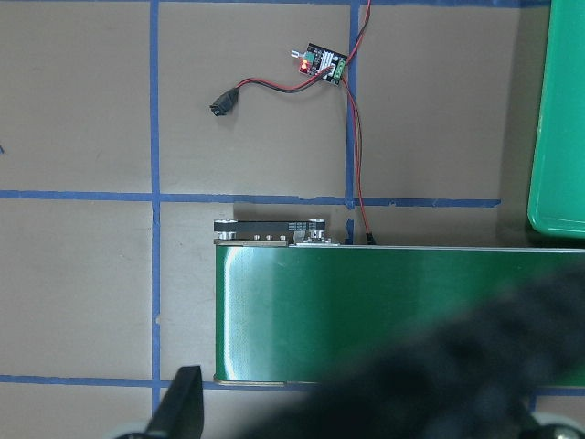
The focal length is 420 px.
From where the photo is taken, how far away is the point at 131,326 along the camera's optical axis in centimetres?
53.6

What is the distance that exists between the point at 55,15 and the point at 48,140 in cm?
15.0

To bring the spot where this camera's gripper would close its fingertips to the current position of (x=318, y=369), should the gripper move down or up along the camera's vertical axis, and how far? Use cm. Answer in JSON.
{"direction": "down", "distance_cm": 10.5}

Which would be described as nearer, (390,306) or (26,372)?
(390,306)

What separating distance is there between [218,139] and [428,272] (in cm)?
28.9

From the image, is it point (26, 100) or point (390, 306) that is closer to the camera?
point (390, 306)

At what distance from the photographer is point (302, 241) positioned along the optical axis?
0.472 meters

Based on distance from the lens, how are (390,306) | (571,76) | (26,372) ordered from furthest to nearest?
(26,372) > (571,76) > (390,306)

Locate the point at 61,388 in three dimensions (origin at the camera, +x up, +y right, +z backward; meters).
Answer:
(-0.215, -0.300, -0.543)

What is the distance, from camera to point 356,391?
22.8cm

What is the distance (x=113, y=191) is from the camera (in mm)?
524

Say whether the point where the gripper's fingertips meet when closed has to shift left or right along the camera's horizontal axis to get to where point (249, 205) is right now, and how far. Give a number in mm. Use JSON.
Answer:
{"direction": "left", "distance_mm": 68}

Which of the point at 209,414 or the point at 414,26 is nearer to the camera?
the point at 414,26

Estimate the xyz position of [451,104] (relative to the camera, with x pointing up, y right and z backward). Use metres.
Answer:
(0.140, 0.188, -0.511)

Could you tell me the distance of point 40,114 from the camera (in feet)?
1.702

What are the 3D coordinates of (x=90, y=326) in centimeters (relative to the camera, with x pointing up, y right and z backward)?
(-13.4, -26.0, -53.7)

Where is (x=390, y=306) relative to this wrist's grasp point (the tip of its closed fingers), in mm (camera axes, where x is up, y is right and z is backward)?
(-35, 91, -297)

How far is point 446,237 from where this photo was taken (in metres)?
0.523

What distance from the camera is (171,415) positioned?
0.374ft

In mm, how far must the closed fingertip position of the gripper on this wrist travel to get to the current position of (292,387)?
409

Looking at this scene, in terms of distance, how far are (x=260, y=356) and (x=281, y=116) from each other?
280 mm

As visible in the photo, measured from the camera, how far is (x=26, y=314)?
53.7cm

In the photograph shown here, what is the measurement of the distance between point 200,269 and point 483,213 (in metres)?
0.355

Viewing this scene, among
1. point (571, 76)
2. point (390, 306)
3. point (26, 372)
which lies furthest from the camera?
point (26, 372)

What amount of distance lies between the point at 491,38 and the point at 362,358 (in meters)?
0.403

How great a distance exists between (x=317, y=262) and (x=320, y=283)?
2.3 centimetres

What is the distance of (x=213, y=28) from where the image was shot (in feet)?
1.665
